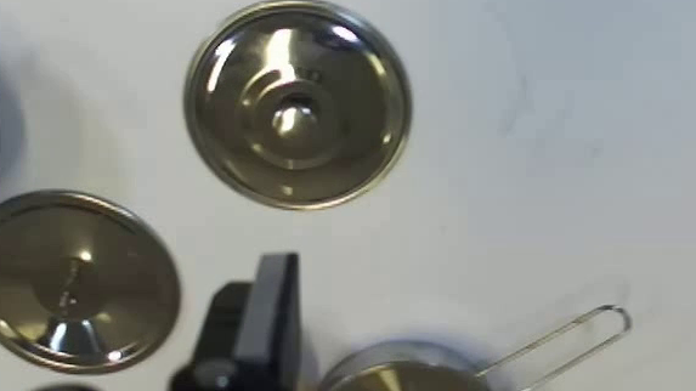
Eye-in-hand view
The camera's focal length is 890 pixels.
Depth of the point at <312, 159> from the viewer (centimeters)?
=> approx. 36.8 cm
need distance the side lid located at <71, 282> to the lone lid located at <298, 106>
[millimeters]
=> approx. 137 mm
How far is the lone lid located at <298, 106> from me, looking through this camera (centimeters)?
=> approx. 35.9 cm
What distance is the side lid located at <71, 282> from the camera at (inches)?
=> approx. 15.9 in
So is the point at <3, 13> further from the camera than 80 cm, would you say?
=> no
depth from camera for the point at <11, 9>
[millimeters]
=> approx. 356 mm
